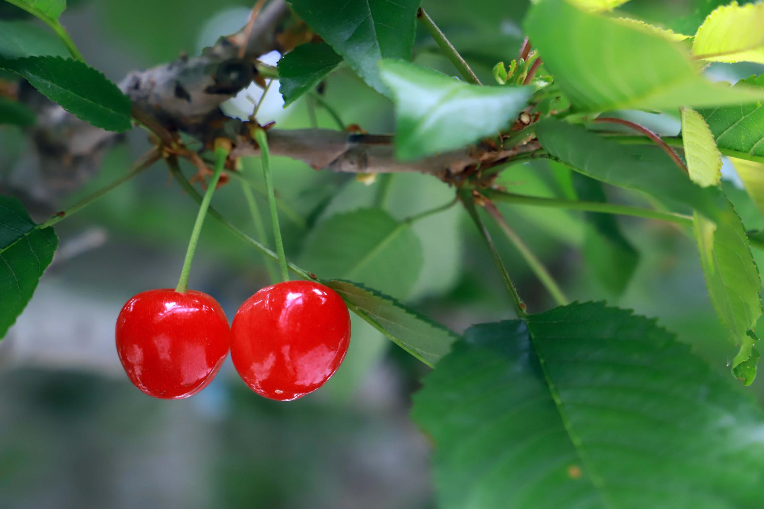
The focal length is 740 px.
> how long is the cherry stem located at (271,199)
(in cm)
3.1
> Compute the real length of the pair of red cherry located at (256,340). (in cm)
4.1
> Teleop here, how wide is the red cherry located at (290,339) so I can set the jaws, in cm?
2.2
